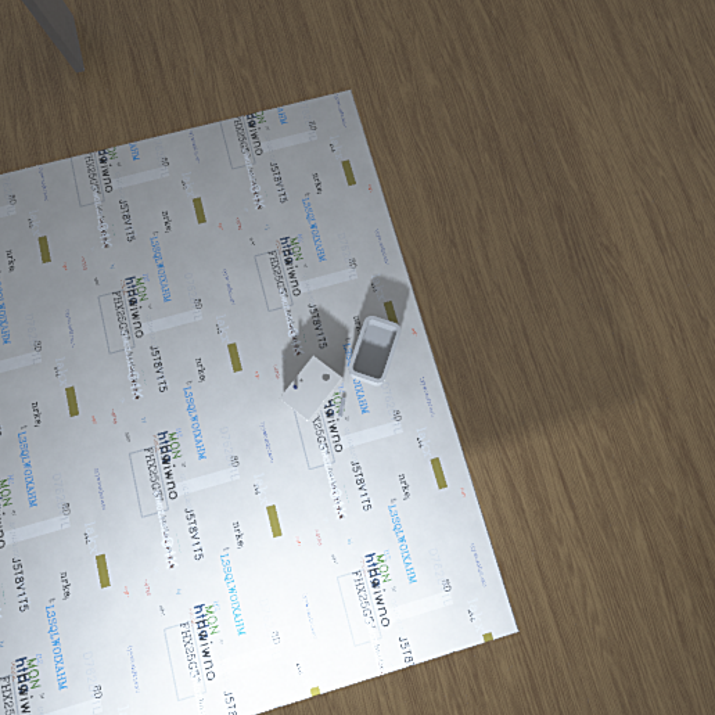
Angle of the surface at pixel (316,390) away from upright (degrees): 90 degrees
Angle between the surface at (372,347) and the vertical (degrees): 90 degrees
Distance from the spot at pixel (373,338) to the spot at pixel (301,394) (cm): 15.6 centimeters
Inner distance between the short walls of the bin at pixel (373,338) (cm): 9.0 centimeters
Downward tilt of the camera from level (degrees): 80 degrees
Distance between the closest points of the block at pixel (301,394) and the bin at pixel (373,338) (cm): 1.5 centimeters
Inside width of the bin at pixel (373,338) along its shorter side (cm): 5.0 centimeters
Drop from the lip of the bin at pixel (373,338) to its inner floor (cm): 3.4 centimeters
